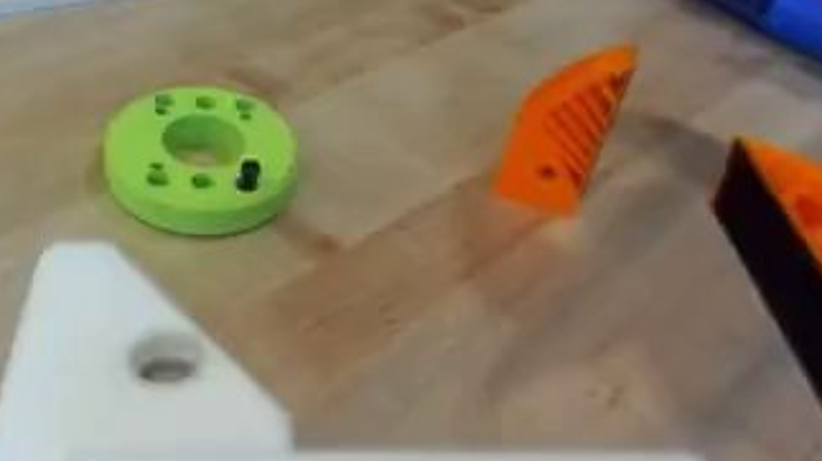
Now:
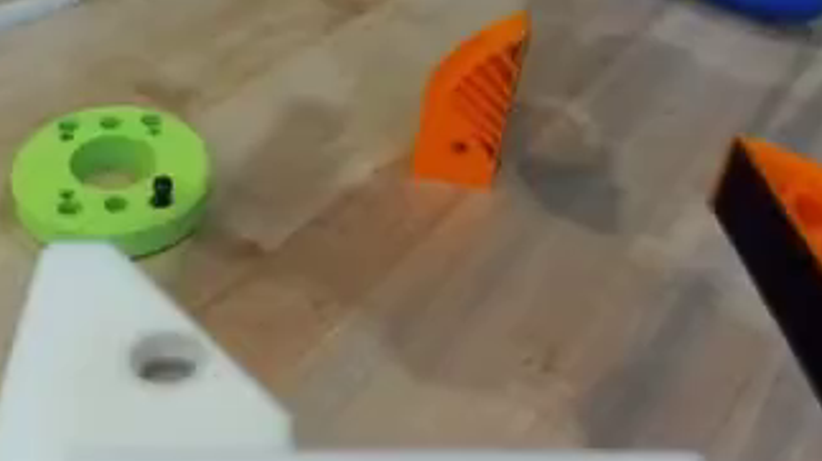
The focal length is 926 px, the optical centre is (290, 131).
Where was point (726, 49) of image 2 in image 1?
out of view
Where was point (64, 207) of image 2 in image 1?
[153, 178]
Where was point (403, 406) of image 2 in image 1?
[465, 418]
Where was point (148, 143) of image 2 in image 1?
[238, 128]
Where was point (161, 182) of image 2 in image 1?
[249, 165]
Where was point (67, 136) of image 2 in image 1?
[162, 110]
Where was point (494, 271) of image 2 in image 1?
[569, 299]
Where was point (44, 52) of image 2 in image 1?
[145, 27]
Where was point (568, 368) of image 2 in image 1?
[636, 405]
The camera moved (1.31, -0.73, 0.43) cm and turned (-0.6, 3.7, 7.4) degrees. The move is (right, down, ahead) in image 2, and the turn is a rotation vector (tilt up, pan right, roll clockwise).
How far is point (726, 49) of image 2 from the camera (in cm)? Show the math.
Match in image 1: out of view, so can't triangulate
Depth ≈ 55.9 cm
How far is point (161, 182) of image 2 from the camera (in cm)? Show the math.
Match in image 1: (249, 165)
Lens distortion: small
With the camera's turn undone = (249, 165) rotated by (0.6, -3.7, -7.4) degrees = (193, 164)
Disparity in x = 193 - 161 = 32 px
Pixels from centre = 193 - 290 = -97 px
Depth = (focal length × move right - pixels from centre × move ahead) / disparity = (926 × 1.31 - (-97) × 0.43) / 32 = (1213.06 - (-41.71)) / 32 = 1254.77 / 32 = 39.2 cm
